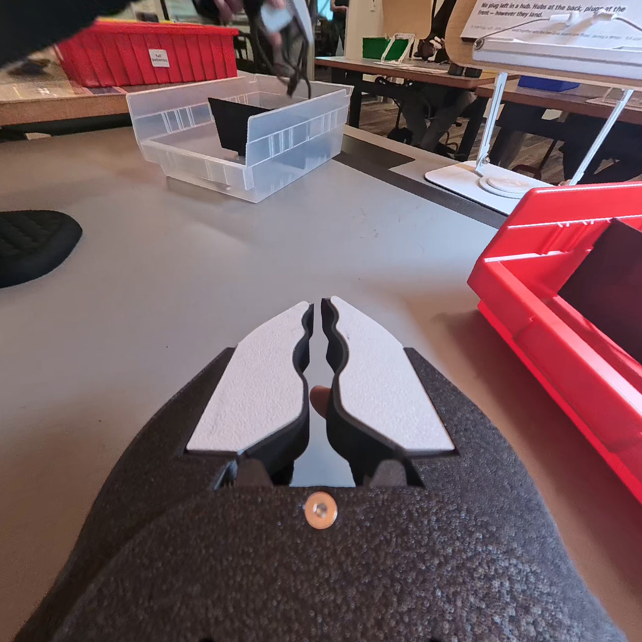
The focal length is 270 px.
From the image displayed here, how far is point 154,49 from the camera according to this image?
649 millimetres

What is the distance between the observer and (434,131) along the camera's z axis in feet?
6.479

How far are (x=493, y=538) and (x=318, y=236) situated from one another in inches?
12.49

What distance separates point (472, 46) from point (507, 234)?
351 mm

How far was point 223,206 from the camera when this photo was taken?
37.3 cm

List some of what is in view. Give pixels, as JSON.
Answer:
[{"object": "clear bin", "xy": [250, 139]}, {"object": "red bin", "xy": [542, 295]}]

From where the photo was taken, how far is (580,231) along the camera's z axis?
0.211 metres

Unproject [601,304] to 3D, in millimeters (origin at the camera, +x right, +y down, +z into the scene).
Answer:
(234, -14, 225)

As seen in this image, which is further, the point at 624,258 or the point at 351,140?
the point at 351,140

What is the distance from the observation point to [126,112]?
0.605 meters

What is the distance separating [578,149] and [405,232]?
185.5cm

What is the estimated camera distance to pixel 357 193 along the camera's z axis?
1.356 ft

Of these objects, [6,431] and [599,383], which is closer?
[599,383]

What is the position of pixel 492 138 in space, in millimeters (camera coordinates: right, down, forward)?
(2063, -2196, 3248)

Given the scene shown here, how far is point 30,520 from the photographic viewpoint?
5.40 inches

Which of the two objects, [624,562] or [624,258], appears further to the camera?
[624,258]

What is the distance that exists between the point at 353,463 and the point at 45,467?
0.189 m

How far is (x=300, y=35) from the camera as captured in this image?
357mm
